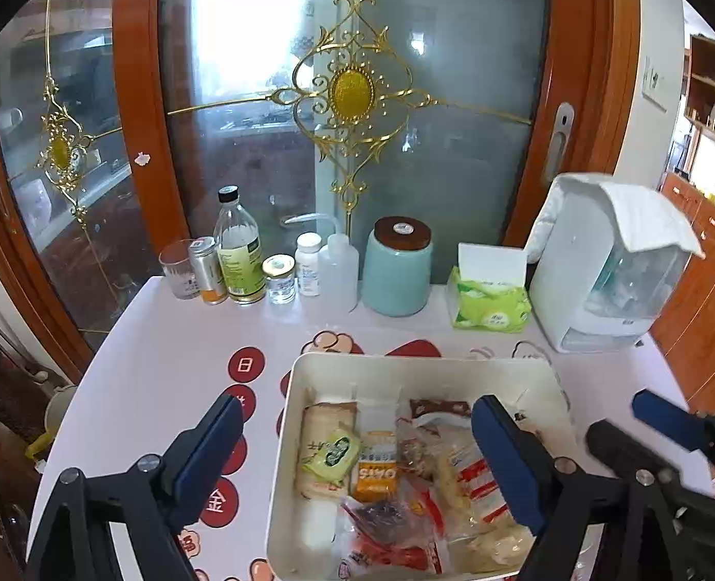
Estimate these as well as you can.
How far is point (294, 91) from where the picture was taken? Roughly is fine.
That's 39 centimetres.
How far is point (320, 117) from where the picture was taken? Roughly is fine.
That's 42 centimetres.
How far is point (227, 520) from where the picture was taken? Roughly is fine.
That's 26 centimetres.
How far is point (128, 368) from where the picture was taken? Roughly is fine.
That's 40 centimetres.
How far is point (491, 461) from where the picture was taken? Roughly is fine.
That's 9 centimetres.
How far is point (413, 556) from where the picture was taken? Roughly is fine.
That's 21 centimetres.
